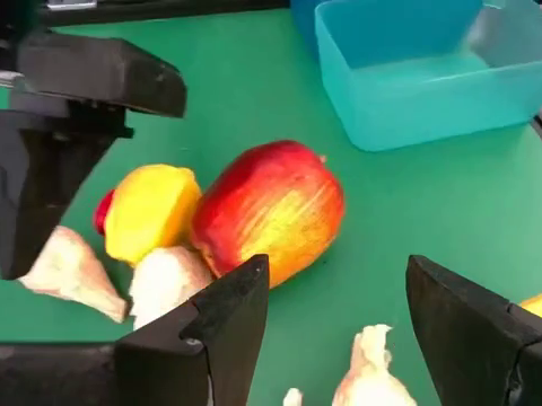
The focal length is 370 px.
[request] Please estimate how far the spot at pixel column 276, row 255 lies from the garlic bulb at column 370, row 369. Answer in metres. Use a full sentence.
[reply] The Euclidean distance from the spot at pixel column 276, row 255 to the garlic bulb at column 370, row 369 measures 0.07m.
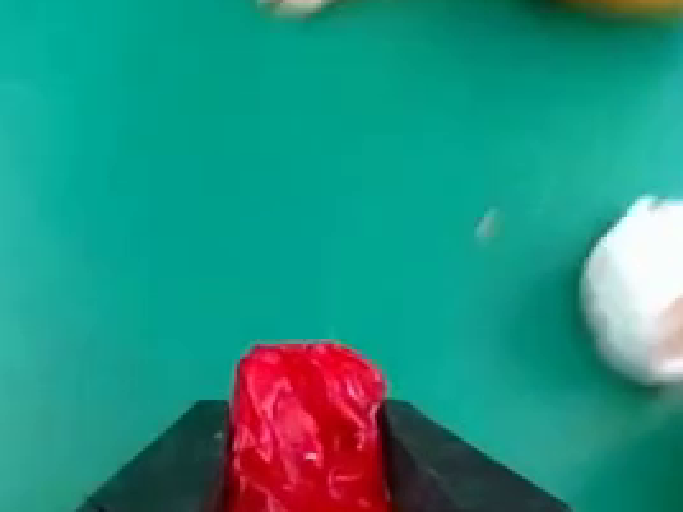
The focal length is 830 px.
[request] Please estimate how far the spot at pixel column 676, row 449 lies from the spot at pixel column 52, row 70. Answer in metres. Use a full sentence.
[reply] The Euclidean distance from the spot at pixel column 676, row 449 to the spot at pixel column 52, row 70 measures 0.13m.
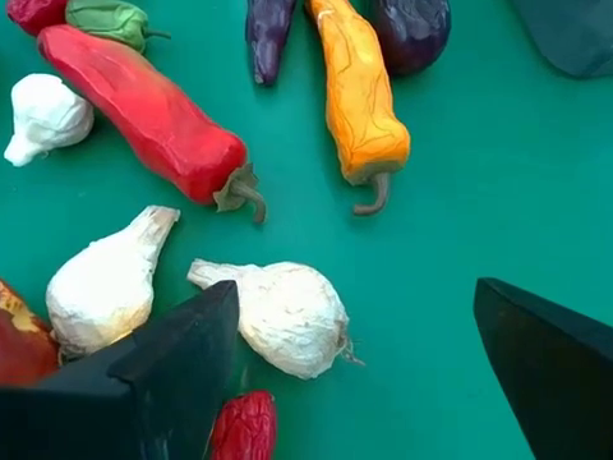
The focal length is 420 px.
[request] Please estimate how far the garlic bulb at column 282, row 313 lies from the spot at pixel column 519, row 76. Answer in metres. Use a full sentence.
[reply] The Euclidean distance from the garlic bulb at column 282, row 313 to the spot at pixel column 519, row 76 measures 0.21m.
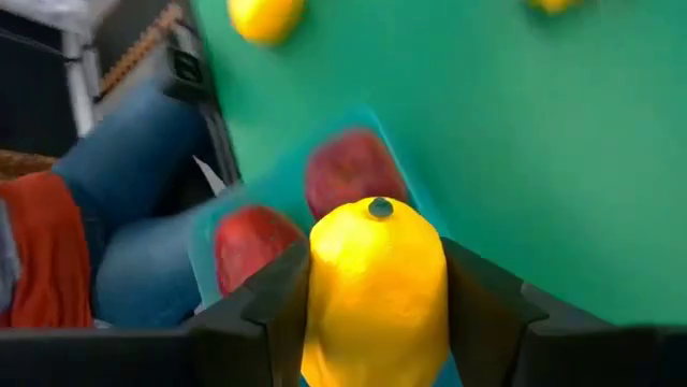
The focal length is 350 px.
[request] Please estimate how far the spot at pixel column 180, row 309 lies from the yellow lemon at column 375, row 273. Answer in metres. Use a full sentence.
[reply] The Euclidean distance from the spot at pixel column 180, row 309 to the yellow lemon at column 375, row 273 measures 0.64m.
